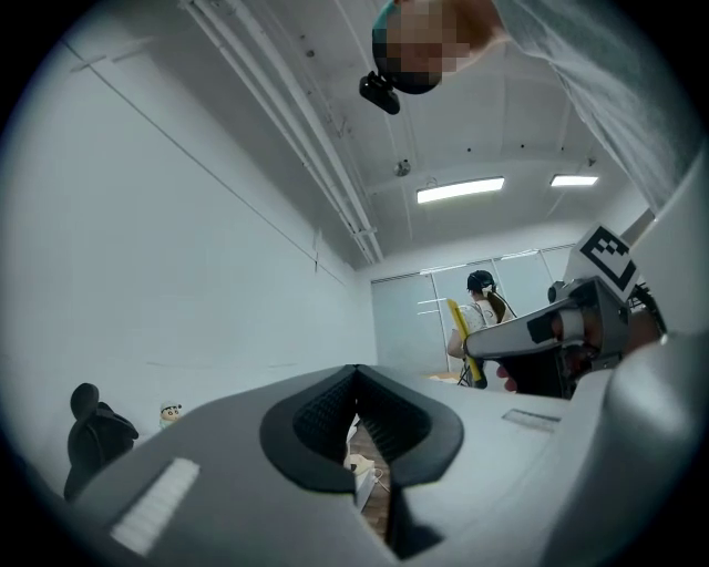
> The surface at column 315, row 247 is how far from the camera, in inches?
about 73.2 inches
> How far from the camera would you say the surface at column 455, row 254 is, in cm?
about 250.5 centimetres
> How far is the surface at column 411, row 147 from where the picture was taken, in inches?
about 71.0 inches
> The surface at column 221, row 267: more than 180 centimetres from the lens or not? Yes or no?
no
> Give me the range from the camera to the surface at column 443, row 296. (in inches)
about 94.3 inches
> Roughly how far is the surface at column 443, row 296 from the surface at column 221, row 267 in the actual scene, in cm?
about 267.5 centimetres
